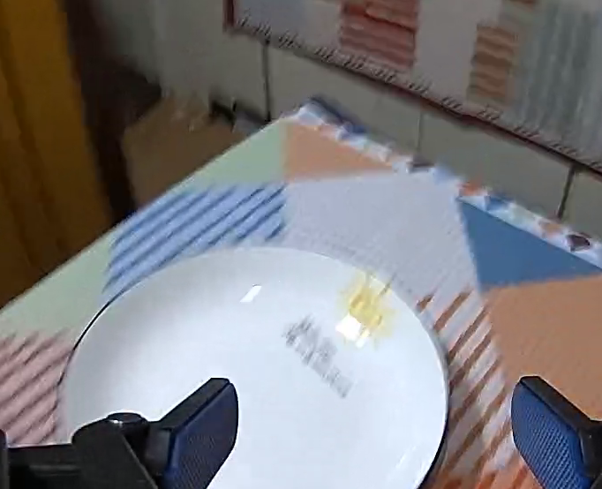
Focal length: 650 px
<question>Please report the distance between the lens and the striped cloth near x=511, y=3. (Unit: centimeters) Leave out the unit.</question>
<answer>110.7</answer>
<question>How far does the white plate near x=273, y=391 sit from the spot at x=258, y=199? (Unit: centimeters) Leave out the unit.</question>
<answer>17.2</answer>
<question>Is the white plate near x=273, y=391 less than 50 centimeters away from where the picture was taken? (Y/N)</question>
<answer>Y</answer>
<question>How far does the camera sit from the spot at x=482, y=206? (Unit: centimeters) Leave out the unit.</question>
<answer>47.0</answer>
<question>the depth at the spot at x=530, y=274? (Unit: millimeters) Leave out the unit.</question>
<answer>417</answer>
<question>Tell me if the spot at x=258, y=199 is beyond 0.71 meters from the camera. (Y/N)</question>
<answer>N</answer>
